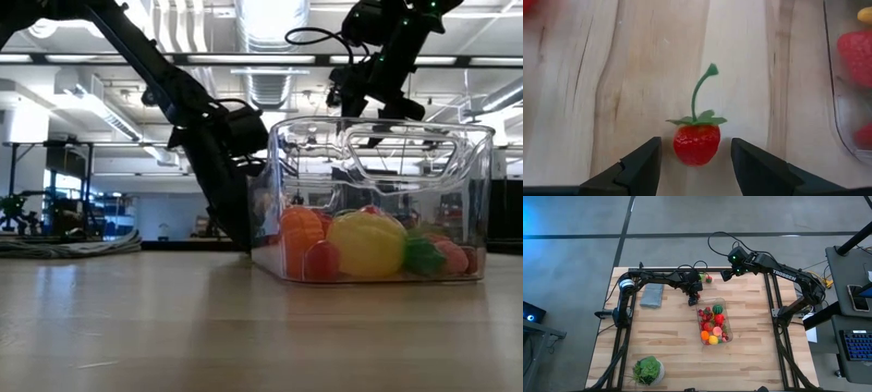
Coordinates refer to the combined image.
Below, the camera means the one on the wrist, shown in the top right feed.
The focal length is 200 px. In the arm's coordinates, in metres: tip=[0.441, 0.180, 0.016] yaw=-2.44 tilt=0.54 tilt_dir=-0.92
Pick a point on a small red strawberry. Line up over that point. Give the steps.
Small red strawberry: pixel (696, 144)
Where the gripper would land: (697, 145)
Gap right in the picture ≈ -0.002 m
Gap up in the picture ≈ 0.001 m
Picture right, in the arm's axes = (cos(yaw), sin(yaw)) = (cos(-2.44), sin(-2.44)) = (-0.764, -0.645)
Picture up, in the arm's axes = (-sin(yaw), cos(yaw)) = (0.645, -0.764)
Move = gap right * picture right + gap up * picture up = -0.002 * (-0.764, -0.645) + 0.001 * (0.645, -0.764) = (0.002, 0.001) m
Target = tip + move = (0.441, 0.180) + (0.002, 0.001) = (0.443, 0.181) m
Distance to move = sqrt(0.002^2 + 0.001^2) = 0.002 m
Already lined up (within 0.02 m)? 0.002 < 0.02, so yes
